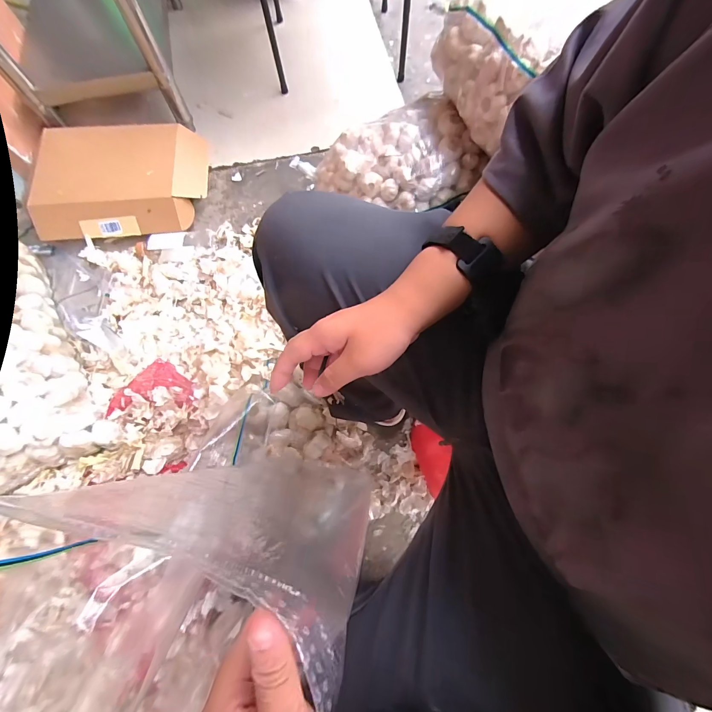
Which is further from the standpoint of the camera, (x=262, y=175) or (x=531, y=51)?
(x=262, y=175)

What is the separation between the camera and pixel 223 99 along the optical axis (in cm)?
105.6

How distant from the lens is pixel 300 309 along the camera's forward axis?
0.391m

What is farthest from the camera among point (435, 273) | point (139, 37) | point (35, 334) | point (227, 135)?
point (227, 135)

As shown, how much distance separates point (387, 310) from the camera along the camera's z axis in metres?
0.287

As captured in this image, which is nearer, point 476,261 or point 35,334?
point 476,261

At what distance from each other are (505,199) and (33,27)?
1547 millimetres

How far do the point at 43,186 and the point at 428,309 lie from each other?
107.9cm

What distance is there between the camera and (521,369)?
0.777 feet

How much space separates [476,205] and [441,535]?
12.47 inches

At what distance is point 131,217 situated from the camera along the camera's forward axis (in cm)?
87.7

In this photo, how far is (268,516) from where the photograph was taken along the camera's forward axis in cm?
59.5

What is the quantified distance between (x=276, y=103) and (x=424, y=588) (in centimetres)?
132.6

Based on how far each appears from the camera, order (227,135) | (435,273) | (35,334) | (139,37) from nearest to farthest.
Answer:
(435,273) → (35,334) → (139,37) → (227,135)

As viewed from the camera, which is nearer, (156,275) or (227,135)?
(156,275)

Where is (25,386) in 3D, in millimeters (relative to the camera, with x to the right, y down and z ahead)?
(-591, 54, 606)

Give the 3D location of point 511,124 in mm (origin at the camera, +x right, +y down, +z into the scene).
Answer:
(135, -201, 294)

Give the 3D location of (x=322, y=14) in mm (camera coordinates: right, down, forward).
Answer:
(-124, -1276, 1269)

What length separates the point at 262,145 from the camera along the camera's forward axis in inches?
46.32

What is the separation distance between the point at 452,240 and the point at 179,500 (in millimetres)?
572

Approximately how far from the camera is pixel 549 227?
291mm

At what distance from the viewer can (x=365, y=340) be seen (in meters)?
0.285

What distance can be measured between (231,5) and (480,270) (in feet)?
5.488
